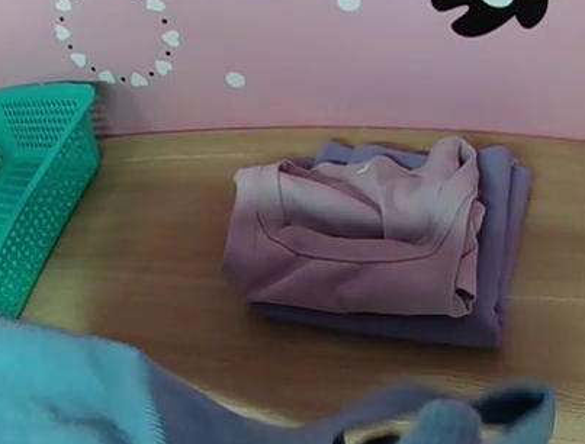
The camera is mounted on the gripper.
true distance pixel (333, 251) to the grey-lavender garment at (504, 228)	15.3 cm.
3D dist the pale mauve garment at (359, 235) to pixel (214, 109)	28.5 cm.
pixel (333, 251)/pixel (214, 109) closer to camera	Pixel (333, 251).
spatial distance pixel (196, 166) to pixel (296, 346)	27.0 cm.
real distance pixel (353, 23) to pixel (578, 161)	26.9 cm.
